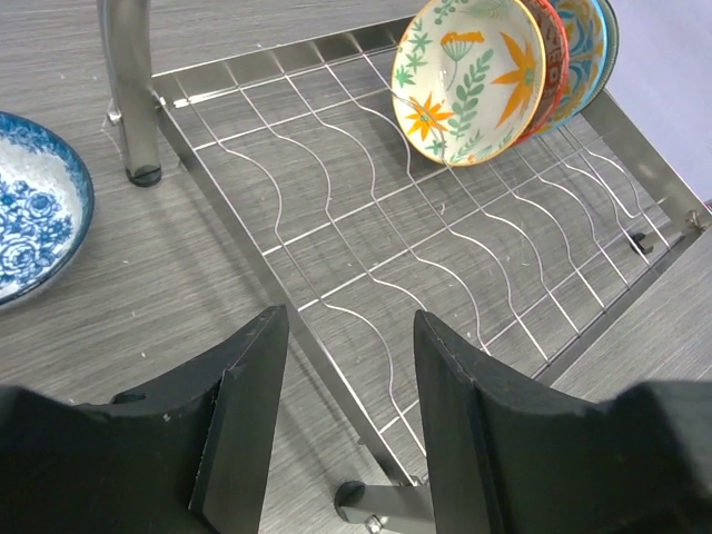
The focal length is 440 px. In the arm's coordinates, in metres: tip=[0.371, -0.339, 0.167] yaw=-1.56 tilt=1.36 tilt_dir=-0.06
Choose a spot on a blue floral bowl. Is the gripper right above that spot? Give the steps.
Blue floral bowl: at (46, 183)
Where the gripper would land: (276, 396)
Gap right in the picture ≈ -0.154 m
Gap up in the picture ≈ 0.110 m
Picture right, in the arm's axes = (cos(yaw), sin(yaw)) = (cos(-1.56), sin(-1.56)) = (0.011, -1.000)
Picture up, in the arm's axes = (-sin(yaw), cos(yaw)) = (1.000, 0.011)
Move = gap right × picture right + gap up × picture up = -0.154 × (0.011, -1.000) + 0.110 × (1.000, 0.011) = (0.108, 0.155) m
Goal = tip + move = (0.371, -0.339) + (0.108, 0.155) = (0.479, -0.184) m
Length of the move = √(0.108² + 0.155²) = 0.189 m
Lined up (within 0.02 m)? 0.189 ≥ 0.02, so no
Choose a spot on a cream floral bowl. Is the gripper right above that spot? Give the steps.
Cream floral bowl: at (471, 58)
Where the gripper would land: (276, 396)
Gap right in the picture ≈ 0.104 m
Gap up in the picture ≈ 0.231 m
Picture right, in the arm's axes = (cos(yaw), sin(yaw)) = (cos(-1.56), sin(-1.56)) = (0.011, -1.000)
Picture up, in the arm's axes = (-sin(yaw), cos(yaw)) = (1.000, 0.011)
Move = gap right × picture right + gap up × picture up = 0.104 × (0.011, -1.000) + 0.231 × (1.000, 0.011) = (0.232, -0.101) m
Goal = tip + move = (0.371, -0.339) + (0.232, -0.101) = (0.603, -0.440) m
Length of the move = √(0.232² + (-0.101)²) = 0.253 m
Lined up (within 0.02 m)? 0.253 ≥ 0.02, so no
